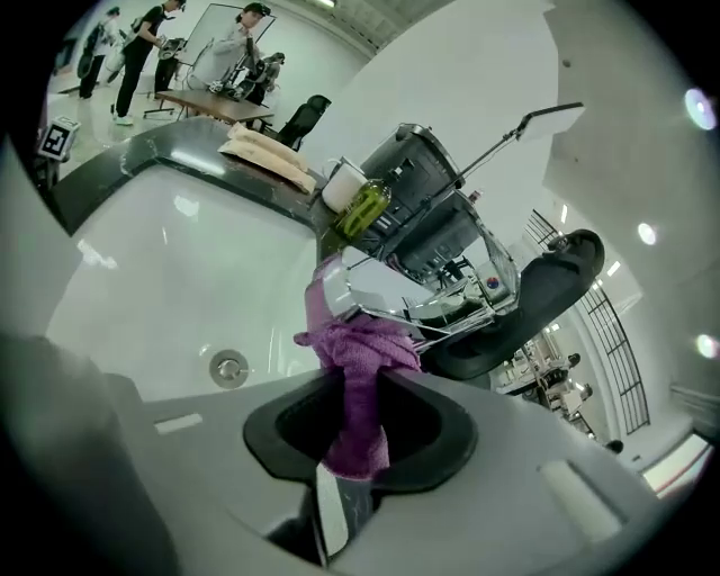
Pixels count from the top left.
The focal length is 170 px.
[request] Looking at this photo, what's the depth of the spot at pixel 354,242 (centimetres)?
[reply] 35.9
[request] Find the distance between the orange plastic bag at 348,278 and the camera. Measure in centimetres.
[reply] not in frame
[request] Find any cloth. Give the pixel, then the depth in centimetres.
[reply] 360,350, 9.7 centimeters
